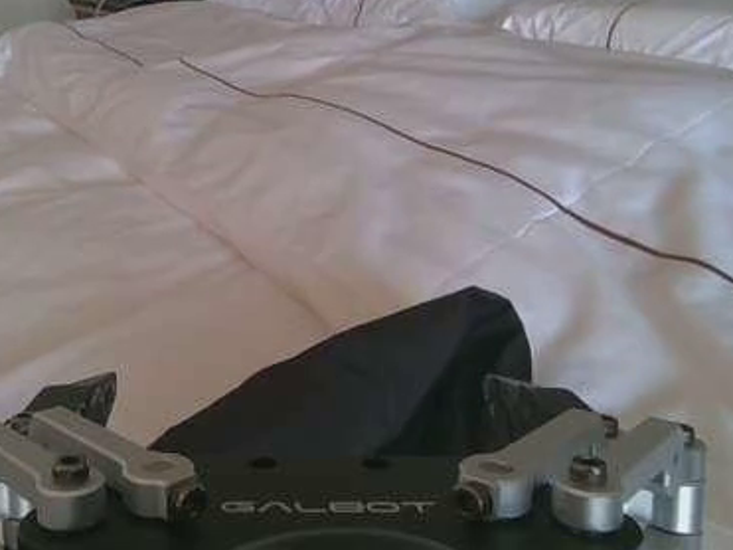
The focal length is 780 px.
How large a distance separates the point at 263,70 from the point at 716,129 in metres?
0.540

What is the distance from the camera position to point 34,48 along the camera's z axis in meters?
1.333

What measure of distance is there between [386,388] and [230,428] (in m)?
0.081

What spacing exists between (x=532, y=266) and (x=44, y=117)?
870 mm

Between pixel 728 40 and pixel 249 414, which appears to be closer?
pixel 249 414

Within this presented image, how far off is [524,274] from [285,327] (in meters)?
0.174

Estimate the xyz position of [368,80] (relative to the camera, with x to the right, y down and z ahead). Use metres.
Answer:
(0.002, -0.217, 0.857)

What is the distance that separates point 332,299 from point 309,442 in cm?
18.3

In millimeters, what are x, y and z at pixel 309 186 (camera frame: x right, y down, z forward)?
(-51, -77, 674)

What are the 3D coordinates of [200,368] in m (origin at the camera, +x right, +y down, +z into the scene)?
(-0.116, 0.066, 0.538)

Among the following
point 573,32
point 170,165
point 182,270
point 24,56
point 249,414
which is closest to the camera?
point 249,414

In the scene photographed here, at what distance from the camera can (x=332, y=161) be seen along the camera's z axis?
700 millimetres

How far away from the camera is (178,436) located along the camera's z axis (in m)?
0.393

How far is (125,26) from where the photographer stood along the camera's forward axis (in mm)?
1410

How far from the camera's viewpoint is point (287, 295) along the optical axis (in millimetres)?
610

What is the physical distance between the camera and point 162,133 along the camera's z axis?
864mm

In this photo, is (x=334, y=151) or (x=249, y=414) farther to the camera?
(x=334, y=151)

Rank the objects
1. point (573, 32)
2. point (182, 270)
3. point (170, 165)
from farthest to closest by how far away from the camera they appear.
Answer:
point (573, 32)
point (170, 165)
point (182, 270)

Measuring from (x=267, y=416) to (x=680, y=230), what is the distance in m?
0.331

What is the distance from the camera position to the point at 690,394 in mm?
446

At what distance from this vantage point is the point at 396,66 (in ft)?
2.884

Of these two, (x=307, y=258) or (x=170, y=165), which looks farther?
(x=170, y=165)

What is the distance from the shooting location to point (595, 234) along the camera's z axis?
1.905 feet
